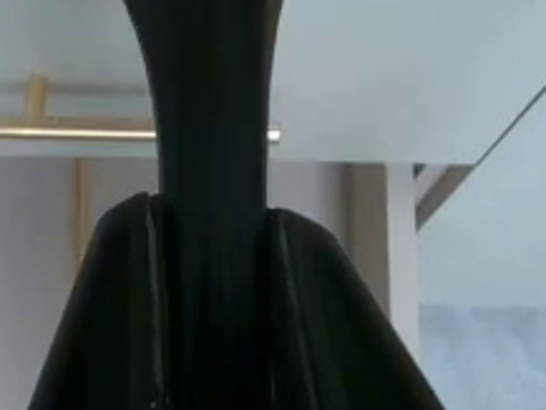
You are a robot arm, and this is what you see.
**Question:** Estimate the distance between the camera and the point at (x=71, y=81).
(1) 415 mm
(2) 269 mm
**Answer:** 1

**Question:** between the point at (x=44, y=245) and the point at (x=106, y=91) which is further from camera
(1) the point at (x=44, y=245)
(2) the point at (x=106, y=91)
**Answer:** 1

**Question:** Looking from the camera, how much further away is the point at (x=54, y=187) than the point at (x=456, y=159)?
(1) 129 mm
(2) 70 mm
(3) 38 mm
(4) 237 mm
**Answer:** 1

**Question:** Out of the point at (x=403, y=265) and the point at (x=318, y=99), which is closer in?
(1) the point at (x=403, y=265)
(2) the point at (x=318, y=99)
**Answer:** 2

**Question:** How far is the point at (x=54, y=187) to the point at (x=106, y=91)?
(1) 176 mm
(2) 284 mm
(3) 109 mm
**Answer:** 2

